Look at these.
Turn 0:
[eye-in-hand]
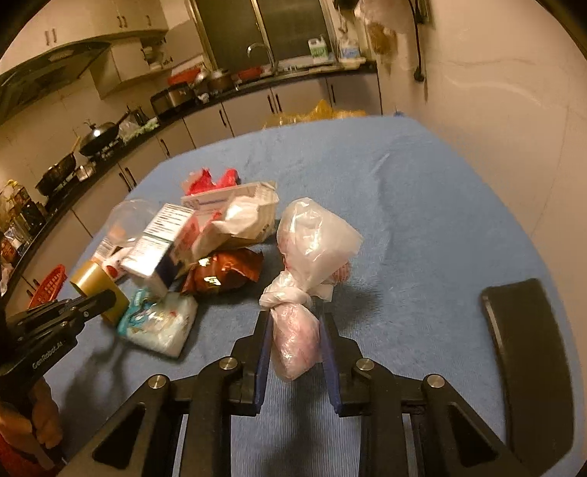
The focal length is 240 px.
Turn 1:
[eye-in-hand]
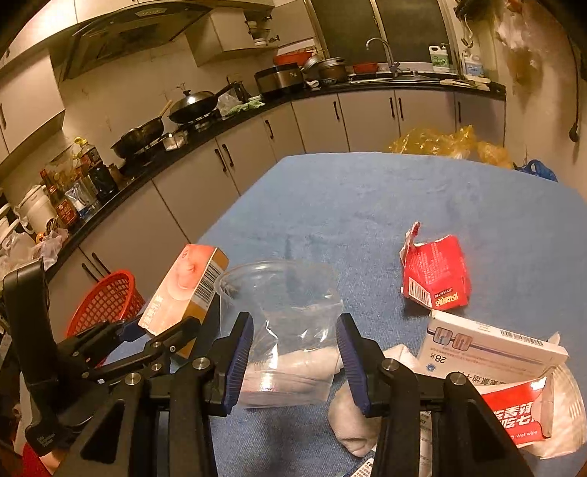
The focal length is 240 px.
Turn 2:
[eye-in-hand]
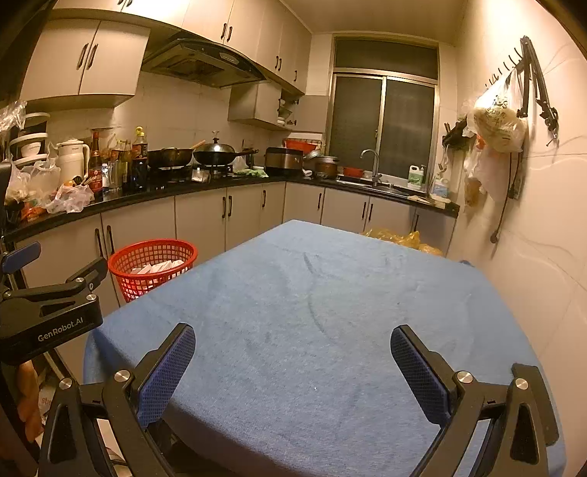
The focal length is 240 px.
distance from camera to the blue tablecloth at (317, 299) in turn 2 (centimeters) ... 36.9
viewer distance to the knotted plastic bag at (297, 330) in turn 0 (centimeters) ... 10.7
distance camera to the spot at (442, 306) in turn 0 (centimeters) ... 14.1
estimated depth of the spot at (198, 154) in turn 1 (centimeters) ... 95.3
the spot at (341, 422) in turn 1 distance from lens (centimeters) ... 9.6
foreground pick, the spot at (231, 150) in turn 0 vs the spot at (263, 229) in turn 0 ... spot at (263, 229) in turn 0
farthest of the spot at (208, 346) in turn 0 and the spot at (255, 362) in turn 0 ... spot at (208, 346) in turn 0
